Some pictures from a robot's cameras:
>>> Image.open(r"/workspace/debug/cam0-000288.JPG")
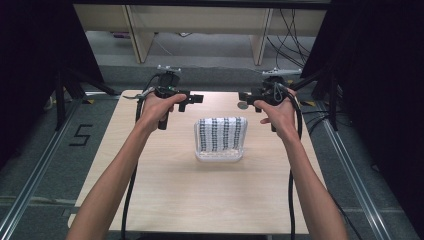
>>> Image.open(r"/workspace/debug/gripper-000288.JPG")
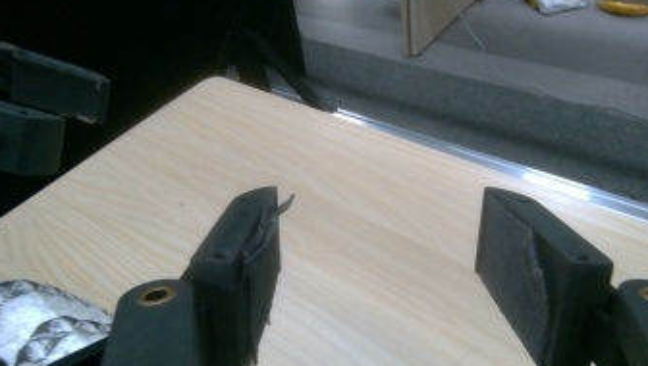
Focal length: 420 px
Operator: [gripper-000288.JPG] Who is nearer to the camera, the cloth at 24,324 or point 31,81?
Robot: The cloth at 24,324.
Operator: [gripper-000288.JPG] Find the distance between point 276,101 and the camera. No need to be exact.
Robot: ~579 mm.
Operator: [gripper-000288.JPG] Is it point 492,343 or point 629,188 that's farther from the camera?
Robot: Point 629,188.
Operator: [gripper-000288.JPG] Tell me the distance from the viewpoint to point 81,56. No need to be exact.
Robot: ~1126 mm.
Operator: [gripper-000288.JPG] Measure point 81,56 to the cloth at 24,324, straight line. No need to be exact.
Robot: ~1173 mm.
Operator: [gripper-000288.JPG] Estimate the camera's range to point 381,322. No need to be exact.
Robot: ~333 mm.
